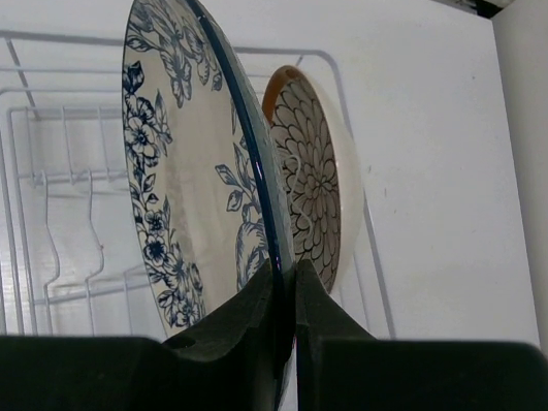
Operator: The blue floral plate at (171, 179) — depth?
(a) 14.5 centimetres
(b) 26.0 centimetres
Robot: (b)
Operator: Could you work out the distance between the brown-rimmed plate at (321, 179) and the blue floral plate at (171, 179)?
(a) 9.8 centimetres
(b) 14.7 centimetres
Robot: (b)
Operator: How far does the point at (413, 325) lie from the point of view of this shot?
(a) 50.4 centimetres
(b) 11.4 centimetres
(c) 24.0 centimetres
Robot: (a)
